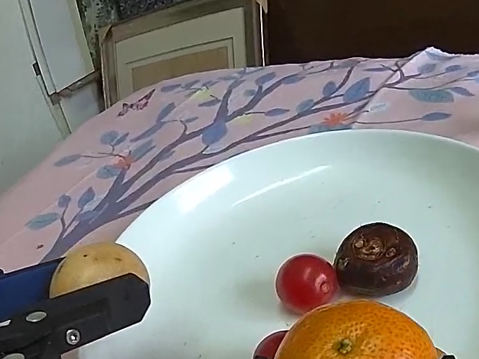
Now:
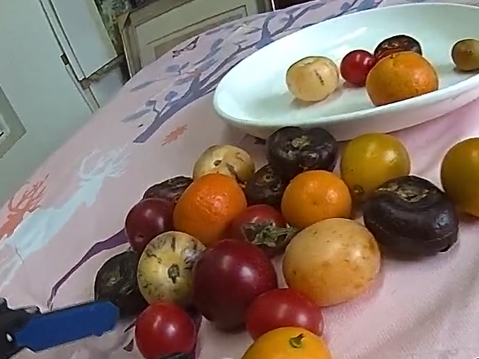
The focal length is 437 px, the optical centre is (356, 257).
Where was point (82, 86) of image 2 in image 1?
[52, 101]
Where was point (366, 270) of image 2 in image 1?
out of view
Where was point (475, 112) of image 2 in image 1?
out of view
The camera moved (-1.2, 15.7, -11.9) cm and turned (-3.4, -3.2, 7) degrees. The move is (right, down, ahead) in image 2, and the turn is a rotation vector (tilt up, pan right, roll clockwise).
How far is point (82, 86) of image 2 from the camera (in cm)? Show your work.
Same point in image 1: (52, 101)
Lens distortion: too large to triangulate
Depth by eye ≈ 126.2 cm
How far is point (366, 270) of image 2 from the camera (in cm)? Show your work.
Same point in image 1: out of view, so can't triangulate
Depth by eye ≈ 18.5 cm
